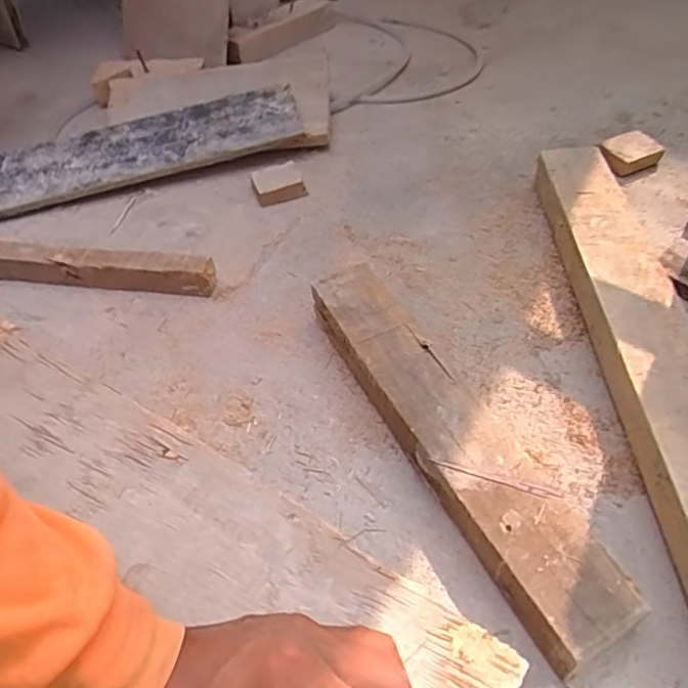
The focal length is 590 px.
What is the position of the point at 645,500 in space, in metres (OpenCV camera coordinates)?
(0.195, 0.101, 0.383)

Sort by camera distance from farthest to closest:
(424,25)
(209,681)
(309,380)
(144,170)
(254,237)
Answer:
(424,25) → (144,170) → (254,237) → (309,380) → (209,681)

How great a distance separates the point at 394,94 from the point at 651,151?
327 millimetres

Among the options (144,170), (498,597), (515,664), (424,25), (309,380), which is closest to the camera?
(515,664)

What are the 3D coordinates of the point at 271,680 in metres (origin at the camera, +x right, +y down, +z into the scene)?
(-0.030, 0.138, 0.242)

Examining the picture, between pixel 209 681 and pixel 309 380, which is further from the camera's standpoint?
pixel 309 380

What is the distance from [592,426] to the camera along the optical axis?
422 millimetres

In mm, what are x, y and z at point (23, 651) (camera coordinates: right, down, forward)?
(-125, 119, 230)

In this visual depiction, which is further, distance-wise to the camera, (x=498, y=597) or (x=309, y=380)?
(x=309, y=380)

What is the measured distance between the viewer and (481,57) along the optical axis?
82.3 centimetres

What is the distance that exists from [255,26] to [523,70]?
0.394 meters

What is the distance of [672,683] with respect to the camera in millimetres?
315

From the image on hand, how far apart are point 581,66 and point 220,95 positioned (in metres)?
0.475

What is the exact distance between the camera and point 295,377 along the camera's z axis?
47.1 cm

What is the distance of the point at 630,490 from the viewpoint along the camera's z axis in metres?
0.387

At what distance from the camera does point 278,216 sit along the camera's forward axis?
2.011 ft

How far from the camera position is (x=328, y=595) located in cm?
33.5

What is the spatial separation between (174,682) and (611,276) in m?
0.402

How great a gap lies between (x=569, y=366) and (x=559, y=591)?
19.4cm

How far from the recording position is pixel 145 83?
0.782 metres

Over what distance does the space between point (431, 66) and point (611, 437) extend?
0.602 m

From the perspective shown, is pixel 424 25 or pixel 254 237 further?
pixel 424 25

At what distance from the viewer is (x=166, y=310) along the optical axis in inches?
20.93
